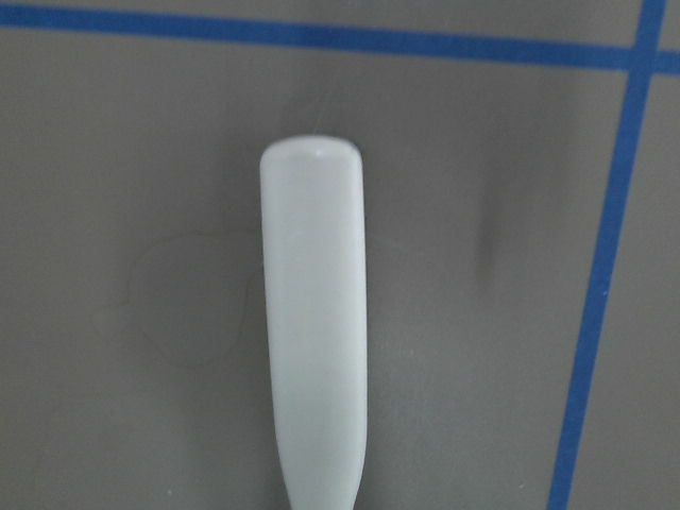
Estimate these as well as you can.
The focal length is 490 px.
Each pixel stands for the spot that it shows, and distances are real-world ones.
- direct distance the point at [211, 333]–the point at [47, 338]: 8.6cm
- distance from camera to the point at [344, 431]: 19.5cm
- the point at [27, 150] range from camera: 23.1cm
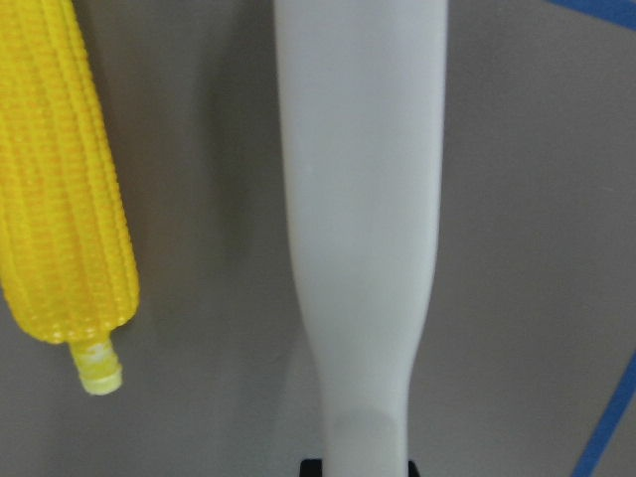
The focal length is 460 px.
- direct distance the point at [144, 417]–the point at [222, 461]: 4.6cm
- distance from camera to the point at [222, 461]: 24.1cm
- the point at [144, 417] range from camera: 23.5cm
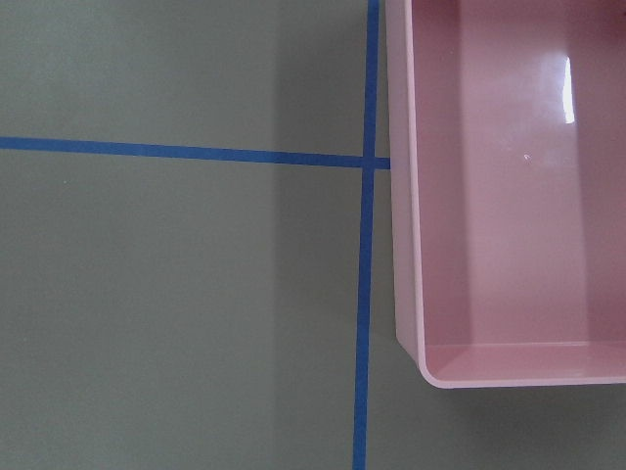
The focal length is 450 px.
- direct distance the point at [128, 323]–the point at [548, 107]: 38.2cm
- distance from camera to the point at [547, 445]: 35.5cm
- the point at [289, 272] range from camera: 36.0cm
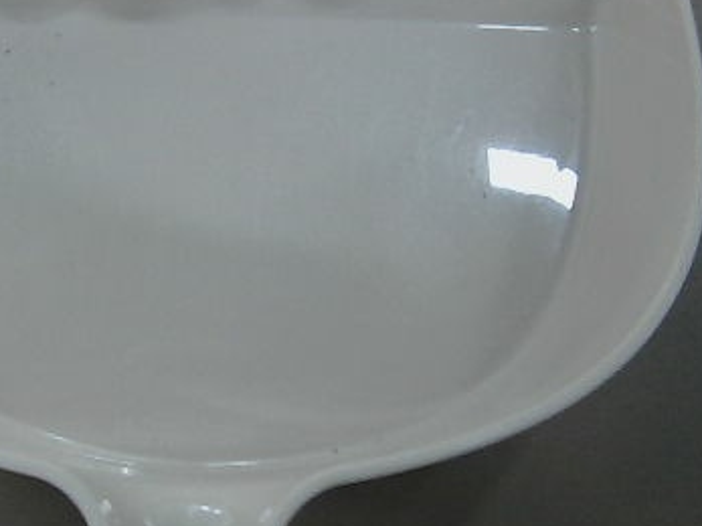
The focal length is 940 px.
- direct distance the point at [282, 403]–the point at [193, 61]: 9.8cm
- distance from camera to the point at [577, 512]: 23.0cm
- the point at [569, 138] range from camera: 26.2cm
